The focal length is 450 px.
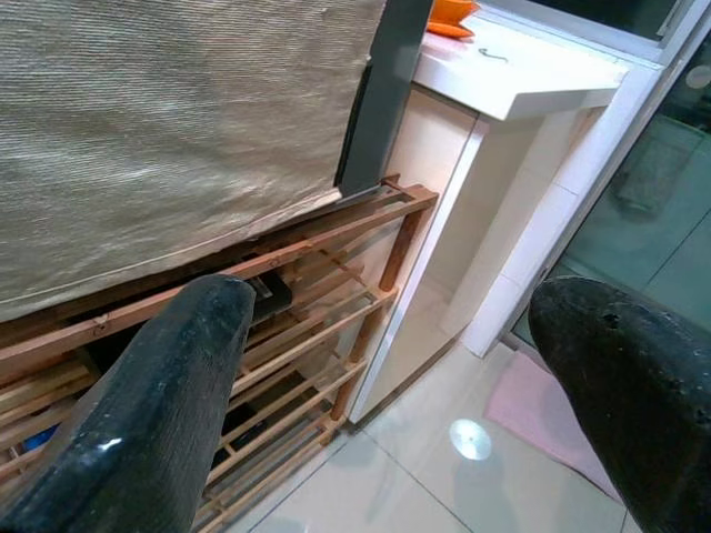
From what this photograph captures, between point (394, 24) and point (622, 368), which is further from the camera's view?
point (394, 24)

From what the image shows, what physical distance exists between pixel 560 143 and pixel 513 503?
743mm

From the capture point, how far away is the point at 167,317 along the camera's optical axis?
75 millimetres

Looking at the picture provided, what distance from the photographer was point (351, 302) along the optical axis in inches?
27.34

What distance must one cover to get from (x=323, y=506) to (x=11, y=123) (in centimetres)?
83.3

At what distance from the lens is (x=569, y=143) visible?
91.1 centimetres

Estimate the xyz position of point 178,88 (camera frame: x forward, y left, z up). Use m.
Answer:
(0.255, 0.102, 0.100)

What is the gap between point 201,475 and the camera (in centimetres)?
7.6

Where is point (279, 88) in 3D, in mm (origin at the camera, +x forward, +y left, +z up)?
(314, 53, 122)

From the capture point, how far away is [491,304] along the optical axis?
1.139 metres

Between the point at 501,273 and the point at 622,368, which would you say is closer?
the point at 622,368

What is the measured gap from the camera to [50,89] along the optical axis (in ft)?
0.686

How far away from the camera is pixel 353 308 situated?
71.2 cm

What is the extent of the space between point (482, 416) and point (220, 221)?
0.922m

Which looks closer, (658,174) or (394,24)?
(394,24)

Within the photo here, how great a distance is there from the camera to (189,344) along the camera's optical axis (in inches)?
2.75

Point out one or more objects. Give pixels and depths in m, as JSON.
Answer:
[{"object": "wooden rack", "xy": [333, 277], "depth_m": 0.708}]

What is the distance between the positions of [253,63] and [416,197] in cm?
34.2
